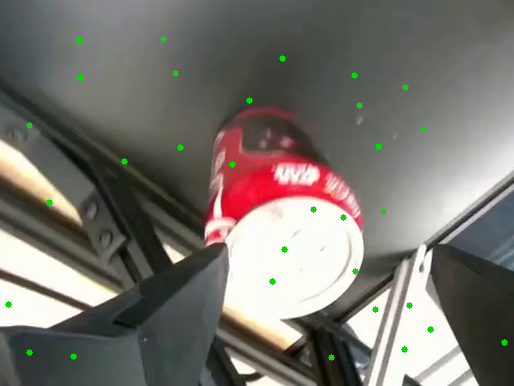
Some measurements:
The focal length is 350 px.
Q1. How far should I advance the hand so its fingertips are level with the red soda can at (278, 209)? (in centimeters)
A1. 2.1

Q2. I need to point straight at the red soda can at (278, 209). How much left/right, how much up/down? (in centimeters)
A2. left by 1.7 / up by 0.7

